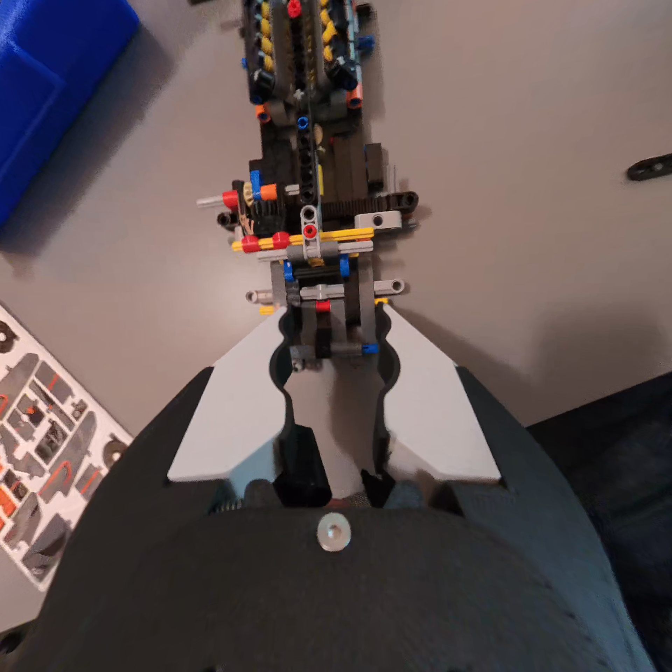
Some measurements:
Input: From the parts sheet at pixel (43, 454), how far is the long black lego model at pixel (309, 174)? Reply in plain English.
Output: It's about 10.5 inches.
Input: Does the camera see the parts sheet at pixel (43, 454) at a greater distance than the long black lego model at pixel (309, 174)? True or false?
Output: True.
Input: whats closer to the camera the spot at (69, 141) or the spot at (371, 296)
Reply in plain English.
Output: Should be the spot at (371, 296).
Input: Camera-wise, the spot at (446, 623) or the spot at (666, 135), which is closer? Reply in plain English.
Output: Should be the spot at (446, 623).
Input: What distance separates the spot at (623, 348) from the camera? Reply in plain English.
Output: Close to 5.5 inches.
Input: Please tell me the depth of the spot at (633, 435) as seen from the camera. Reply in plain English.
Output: Estimated at 6.8 inches.
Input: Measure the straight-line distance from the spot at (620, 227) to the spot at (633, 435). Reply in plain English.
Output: Roughly 5.0 inches in a straight line.
